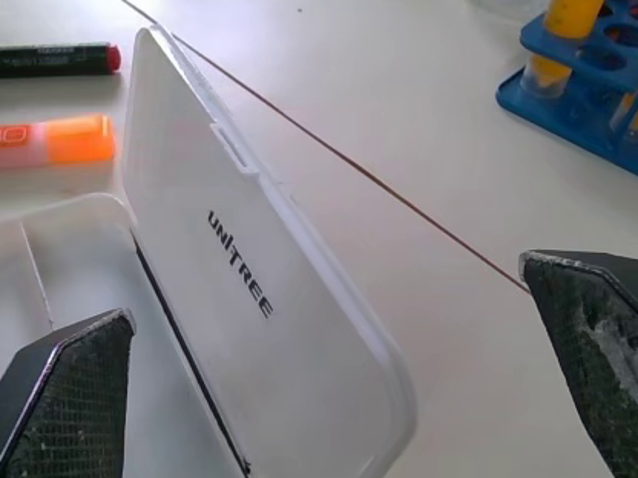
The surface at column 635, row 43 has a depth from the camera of 39.2 cm.
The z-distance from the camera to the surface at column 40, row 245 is 27.9 cm.
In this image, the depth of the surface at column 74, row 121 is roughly 32.5 cm.
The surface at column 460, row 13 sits 51.3 cm from the camera.
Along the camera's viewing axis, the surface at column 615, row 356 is 7.5 cm out.
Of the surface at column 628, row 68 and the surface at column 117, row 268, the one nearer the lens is the surface at column 117, row 268.
